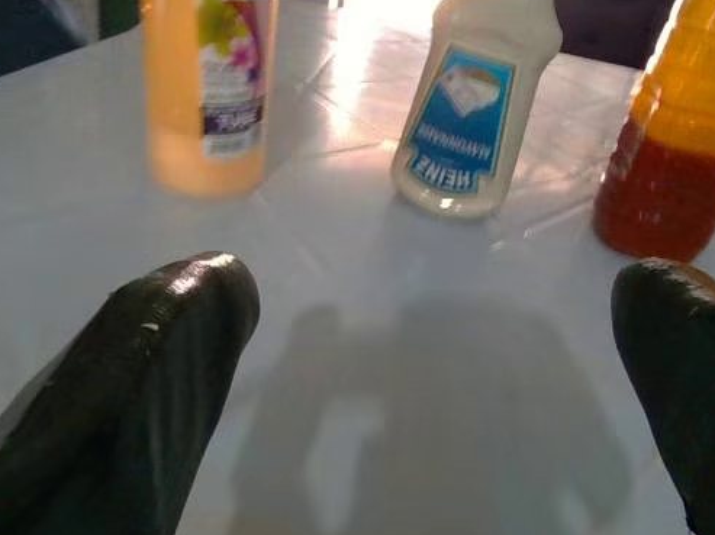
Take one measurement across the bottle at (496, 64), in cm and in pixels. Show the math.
Physical span: about 5.0 cm
Edges: (432, 43), (538, 78)
Span in the image = sqrt((538 - 432)^2 + (78 - 43)^2) = 112 px
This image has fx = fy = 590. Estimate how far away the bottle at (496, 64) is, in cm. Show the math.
Distance = focal length * physical span / span in the image = 590 * 5.0 / 112 = 26.3 cm
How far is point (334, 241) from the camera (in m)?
0.267
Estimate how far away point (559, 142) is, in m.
0.446
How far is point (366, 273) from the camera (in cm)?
25.0
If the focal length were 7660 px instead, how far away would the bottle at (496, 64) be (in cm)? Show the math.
Distance = focal length * physical span / span in the image = 7660 * 5.0 / 112 = 342.0 cm
